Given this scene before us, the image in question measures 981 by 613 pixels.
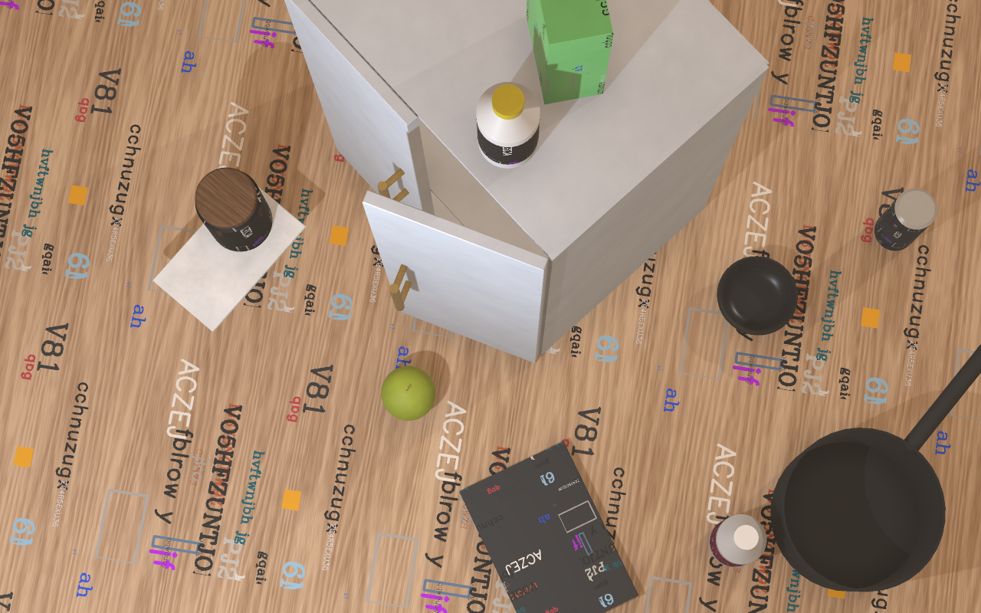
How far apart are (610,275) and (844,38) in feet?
1.678

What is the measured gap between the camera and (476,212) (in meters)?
2.040

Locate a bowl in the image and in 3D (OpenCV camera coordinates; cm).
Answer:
(757, 295), at (35.1, -1.5, 232.3)

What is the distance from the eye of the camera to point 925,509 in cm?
224.1

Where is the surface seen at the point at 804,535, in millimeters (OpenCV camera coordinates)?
(402, 294, 2266)

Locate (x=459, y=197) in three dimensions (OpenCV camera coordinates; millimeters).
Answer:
(-36, -126, 2043)

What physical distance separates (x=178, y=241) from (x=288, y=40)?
313 millimetres

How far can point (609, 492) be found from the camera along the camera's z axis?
2282 mm

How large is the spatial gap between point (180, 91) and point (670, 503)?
854mm

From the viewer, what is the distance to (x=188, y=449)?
2.298 m

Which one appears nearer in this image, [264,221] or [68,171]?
[264,221]

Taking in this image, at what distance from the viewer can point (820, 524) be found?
7.441 feet

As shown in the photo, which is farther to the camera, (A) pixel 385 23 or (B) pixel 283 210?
(B) pixel 283 210

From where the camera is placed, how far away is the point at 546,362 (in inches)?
91.10

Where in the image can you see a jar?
(233,209)

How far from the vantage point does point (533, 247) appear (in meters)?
2.032

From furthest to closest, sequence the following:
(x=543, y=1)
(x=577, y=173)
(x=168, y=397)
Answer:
1. (x=168, y=397)
2. (x=577, y=173)
3. (x=543, y=1)

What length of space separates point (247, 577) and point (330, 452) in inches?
7.53

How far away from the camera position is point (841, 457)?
228.3 cm
